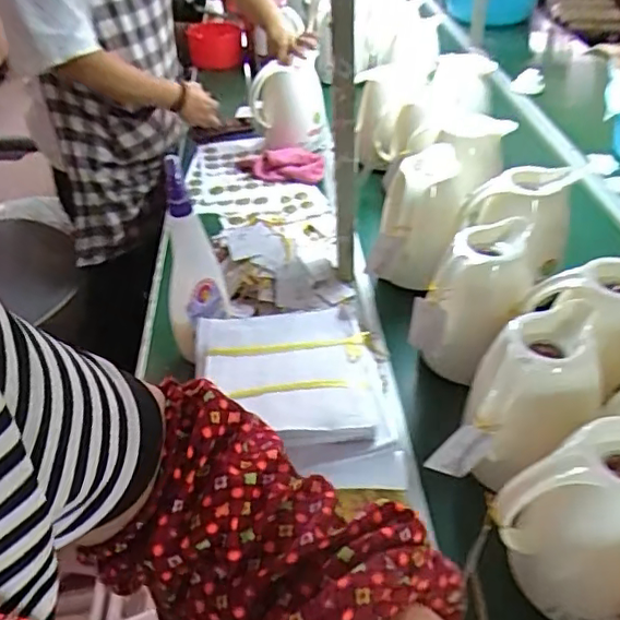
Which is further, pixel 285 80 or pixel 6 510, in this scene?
pixel 285 80

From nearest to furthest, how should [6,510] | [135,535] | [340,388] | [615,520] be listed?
[6,510] < [135,535] < [615,520] < [340,388]

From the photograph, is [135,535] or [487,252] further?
[487,252]

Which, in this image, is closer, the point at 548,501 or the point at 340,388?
the point at 548,501

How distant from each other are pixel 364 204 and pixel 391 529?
909mm

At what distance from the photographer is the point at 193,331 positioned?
875 mm

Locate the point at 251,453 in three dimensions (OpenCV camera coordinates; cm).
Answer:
(-3.4, 8.3, 36.1)

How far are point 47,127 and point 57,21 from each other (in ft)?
1.041

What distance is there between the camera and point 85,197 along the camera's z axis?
4.327 feet

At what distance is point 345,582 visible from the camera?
29.2 cm

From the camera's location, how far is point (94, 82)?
3.735ft

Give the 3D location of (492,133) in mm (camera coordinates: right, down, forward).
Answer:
(278, -268, 951)

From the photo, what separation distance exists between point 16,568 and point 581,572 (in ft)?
1.735

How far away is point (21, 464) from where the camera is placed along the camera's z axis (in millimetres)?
242

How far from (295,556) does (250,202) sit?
0.895 m

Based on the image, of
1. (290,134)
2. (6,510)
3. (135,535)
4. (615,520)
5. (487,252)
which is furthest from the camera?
(290,134)

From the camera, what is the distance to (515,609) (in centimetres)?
68.2

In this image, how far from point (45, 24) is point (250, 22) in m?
0.353

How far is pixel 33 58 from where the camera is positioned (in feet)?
3.879

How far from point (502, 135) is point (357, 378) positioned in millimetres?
473

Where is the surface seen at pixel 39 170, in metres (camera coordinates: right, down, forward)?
(-0.644, -0.332, 1.490)

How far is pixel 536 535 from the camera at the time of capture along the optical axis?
60.4 cm

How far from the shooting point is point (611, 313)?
70.4cm
